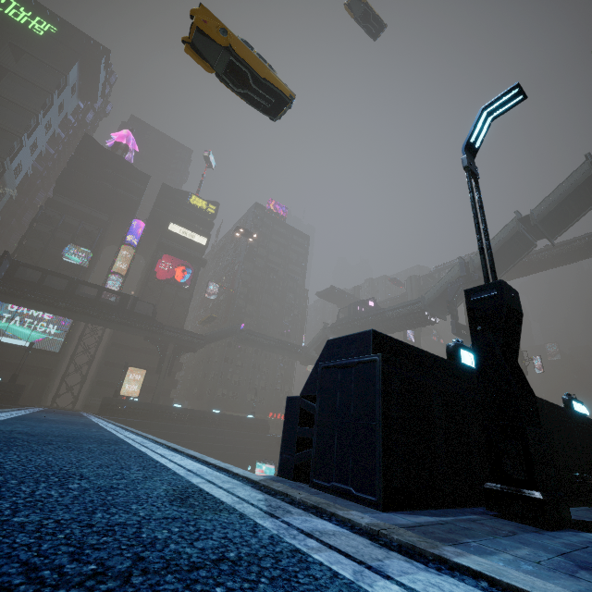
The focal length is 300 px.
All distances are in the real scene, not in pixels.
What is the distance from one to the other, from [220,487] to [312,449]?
1350 mm

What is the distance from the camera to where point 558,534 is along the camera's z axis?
9.89 ft

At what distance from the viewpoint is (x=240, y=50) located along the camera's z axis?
35.5 ft

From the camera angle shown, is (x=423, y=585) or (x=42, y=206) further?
(x=42, y=206)

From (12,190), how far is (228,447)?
6169 cm

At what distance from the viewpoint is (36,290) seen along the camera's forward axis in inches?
1377

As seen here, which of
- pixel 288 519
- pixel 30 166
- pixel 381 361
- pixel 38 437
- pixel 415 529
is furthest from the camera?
pixel 30 166

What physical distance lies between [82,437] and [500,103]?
36.2ft

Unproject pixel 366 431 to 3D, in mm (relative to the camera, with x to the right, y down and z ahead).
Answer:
(832, 1593, 3479)

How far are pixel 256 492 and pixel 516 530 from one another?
266cm

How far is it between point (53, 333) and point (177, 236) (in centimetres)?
2617

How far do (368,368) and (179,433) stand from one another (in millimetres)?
42782

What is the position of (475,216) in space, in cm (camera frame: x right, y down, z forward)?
(316, -139, 520)

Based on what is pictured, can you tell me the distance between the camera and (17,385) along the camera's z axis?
106 feet

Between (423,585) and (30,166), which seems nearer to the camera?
(423,585)

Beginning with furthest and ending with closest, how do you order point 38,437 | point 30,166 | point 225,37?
point 30,166
point 225,37
point 38,437

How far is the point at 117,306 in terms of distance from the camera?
1561 inches

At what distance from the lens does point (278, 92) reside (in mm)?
11789

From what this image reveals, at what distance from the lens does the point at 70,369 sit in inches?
3059

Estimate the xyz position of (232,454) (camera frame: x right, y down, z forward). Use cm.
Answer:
(-912, 2284, 4262)

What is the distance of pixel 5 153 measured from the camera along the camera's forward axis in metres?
49.6

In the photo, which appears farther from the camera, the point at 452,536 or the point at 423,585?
the point at 452,536

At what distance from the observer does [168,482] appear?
3160 mm
